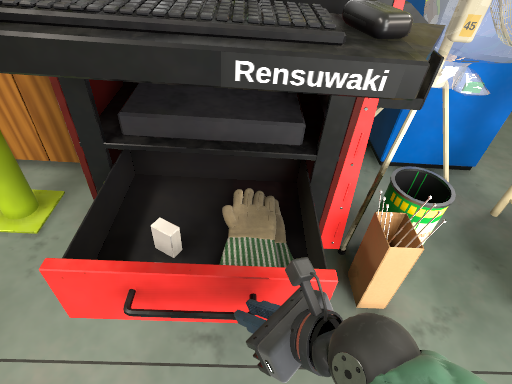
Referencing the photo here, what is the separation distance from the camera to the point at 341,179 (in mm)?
933

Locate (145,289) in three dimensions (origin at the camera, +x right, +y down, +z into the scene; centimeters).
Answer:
(-18.2, 16.1, 52.5)

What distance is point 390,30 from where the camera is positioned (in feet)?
1.368

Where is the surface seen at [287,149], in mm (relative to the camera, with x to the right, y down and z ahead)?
(73, -99, 742)

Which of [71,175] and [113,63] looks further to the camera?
[71,175]

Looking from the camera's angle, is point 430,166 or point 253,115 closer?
point 253,115

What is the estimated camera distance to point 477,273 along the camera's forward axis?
4.049ft

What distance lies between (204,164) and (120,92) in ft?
1.037

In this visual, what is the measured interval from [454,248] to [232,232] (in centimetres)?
106.3

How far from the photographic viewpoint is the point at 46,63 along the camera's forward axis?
377 millimetres

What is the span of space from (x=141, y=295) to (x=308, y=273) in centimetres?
32.2

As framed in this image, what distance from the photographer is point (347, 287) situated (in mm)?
1146

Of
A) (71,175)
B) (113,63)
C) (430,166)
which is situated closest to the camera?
(113,63)

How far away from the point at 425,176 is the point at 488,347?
0.577m

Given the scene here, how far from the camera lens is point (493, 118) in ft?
5.037

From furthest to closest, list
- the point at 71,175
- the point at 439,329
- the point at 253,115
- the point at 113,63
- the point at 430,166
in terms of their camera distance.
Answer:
1. the point at 430,166
2. the point at 71,175
3. the point at 439,329
4. the point at 253,115
5. the point at 113,63

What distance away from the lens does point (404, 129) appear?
1097mm

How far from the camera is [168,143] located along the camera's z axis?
72.6cm

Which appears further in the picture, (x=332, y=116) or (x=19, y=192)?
(x=19, y=192)

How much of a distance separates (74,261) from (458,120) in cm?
170.0

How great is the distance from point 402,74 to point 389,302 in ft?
3.098

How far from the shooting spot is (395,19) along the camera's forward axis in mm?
413

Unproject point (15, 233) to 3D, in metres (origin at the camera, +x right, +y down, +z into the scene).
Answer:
(-0.922, 0.159, 1.222)
